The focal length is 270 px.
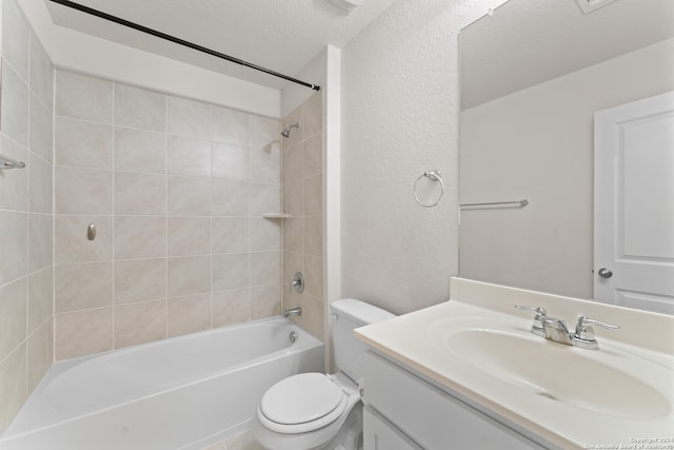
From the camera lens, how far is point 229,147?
211 centimetres

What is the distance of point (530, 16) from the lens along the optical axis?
921 millimetres

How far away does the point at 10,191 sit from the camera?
1.07 metres

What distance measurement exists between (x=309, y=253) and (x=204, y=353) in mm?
1050

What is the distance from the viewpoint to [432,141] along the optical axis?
1.18 metres

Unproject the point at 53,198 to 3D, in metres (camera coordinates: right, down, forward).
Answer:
(-1.65, -0.15, 1.55)

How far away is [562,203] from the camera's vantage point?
82 cm

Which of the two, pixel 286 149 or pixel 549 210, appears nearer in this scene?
pixel 549 210

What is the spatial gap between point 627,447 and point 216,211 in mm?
2194

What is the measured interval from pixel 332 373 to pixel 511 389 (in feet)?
4.61

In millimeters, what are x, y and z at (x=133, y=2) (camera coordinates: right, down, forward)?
(-1041, -1135, 1364)

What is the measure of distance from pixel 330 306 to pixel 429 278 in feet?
2.41

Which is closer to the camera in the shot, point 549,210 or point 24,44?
point 549,210

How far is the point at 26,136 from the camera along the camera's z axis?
121cm

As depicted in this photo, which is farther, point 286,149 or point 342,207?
point 286,149

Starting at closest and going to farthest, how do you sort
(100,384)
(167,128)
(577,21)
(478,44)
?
(577,21) < (478,44) < (100,384) < (167,128)

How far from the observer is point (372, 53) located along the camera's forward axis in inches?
58.8

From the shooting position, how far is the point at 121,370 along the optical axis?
1.66 metres

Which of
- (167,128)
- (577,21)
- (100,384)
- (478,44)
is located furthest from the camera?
(167,128)

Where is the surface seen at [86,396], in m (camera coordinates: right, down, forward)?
(-1.38, 0.94, 1.47)

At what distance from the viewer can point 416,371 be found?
656mm

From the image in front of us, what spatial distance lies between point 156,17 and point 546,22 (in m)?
1.84

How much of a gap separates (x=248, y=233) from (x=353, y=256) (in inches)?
39.6
